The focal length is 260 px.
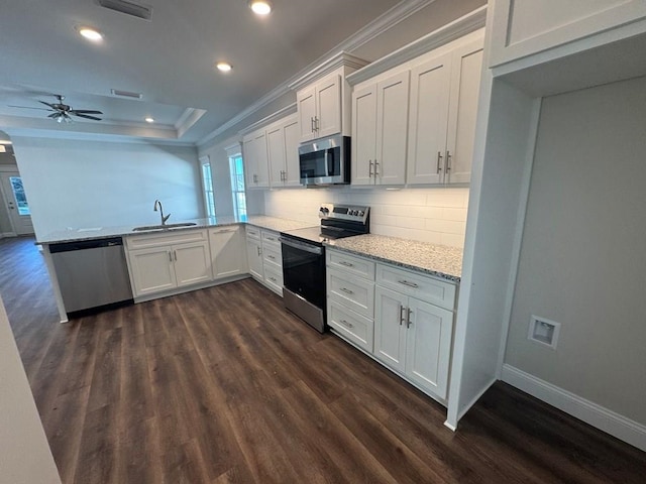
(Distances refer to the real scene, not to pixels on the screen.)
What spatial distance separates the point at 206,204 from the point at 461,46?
727cm

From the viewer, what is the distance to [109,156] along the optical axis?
20.5 ft

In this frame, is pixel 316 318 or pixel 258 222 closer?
pixel 316 318

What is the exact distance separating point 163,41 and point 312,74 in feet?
4.39

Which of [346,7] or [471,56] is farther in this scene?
[346,7]

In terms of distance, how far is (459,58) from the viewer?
1.56 m

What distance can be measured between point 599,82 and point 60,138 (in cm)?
851

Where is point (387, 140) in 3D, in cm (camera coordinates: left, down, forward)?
(-49, -78, 204)

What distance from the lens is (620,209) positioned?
139 centimetres

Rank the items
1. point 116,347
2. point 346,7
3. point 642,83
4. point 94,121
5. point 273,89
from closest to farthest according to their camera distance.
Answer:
point 642,83 → point 346,7 → point 116,347 → point 273,89 → point 94,121

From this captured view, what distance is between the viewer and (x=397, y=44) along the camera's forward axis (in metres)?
2.16

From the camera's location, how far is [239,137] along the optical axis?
4668 mm

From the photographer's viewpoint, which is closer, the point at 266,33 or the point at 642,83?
the point at 642,83

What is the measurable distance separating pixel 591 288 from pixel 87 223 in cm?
858

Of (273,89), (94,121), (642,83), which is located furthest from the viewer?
(94,121)

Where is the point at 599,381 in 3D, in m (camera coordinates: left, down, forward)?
(-1.62, 0.82, 1.55)

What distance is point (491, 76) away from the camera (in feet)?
4.01

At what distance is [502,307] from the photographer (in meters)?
1.82

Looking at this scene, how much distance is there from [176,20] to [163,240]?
94.1 inches

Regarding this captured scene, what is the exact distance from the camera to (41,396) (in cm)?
191

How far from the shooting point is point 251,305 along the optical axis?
3307 millimetres

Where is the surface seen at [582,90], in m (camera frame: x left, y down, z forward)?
(-1.41, -0.83, 1.44)

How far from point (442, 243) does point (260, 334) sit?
1.90 metres
